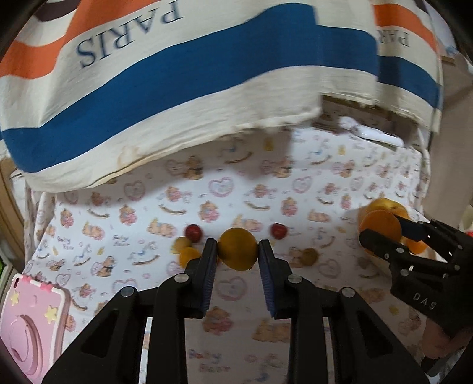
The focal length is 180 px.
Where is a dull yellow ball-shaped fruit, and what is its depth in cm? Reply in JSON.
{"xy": [237, 244], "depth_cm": 10.8}
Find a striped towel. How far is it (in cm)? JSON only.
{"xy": [107, 87], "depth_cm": 12.9}
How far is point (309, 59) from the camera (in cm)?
10.6
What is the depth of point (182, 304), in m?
0.06
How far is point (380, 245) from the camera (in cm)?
11.3
